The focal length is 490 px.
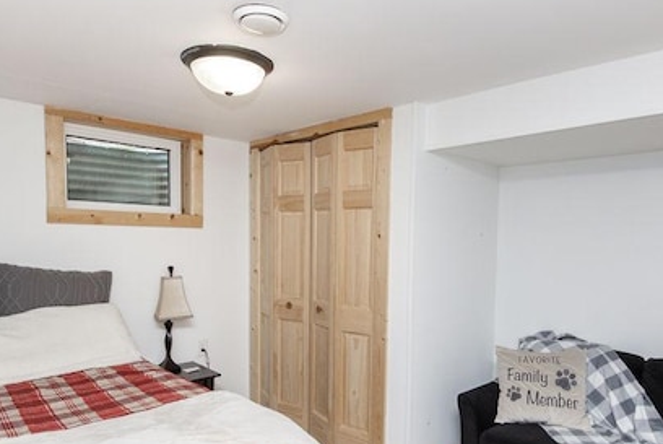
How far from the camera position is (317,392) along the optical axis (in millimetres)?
3156

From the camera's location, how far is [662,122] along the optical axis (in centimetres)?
199

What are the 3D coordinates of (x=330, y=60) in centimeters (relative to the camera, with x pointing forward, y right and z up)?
(210, 0, 66)

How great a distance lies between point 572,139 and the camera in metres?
2.33

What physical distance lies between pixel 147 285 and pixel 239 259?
2.33 feet

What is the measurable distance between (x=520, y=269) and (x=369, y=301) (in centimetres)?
104

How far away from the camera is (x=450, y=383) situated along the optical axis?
9.35ft

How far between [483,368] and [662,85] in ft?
6.41

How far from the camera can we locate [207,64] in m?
1.92

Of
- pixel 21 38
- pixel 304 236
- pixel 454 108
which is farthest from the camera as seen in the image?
pixel 304 236

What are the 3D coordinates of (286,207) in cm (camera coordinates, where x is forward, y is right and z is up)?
(341, -30, 9)

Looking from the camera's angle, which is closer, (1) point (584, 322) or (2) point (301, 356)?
(1) point (584, 322)

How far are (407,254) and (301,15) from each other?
4.56 feet

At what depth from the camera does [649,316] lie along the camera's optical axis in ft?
8.27

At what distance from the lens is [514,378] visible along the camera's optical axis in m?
2.47

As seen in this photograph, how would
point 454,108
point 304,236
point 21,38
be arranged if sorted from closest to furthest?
1. point 21,38
2. point 454,108
3. point 304,236

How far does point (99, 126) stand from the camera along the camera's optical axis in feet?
10.4

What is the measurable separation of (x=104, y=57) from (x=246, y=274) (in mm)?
1951

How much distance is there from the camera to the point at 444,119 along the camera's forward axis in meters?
2.61

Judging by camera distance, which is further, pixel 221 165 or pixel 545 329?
pixel 221 165

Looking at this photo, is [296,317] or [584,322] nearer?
[584,322]

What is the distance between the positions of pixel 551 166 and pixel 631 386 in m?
1.34

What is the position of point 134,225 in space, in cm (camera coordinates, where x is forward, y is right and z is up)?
(324, -127, -3)
